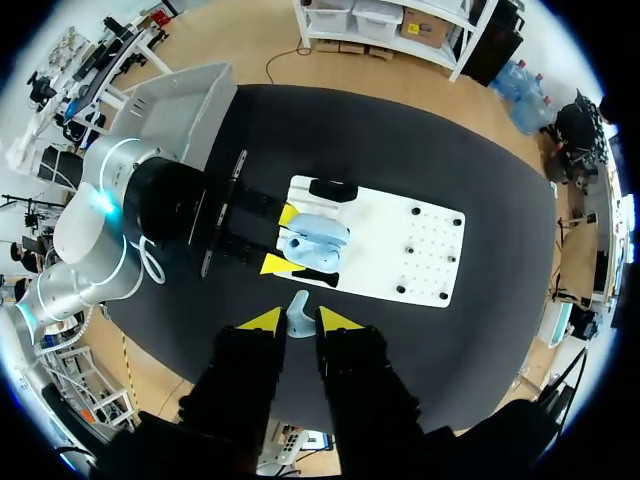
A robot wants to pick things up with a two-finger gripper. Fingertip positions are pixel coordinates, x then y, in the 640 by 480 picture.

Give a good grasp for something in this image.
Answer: [[329, 209], [336, 178]]

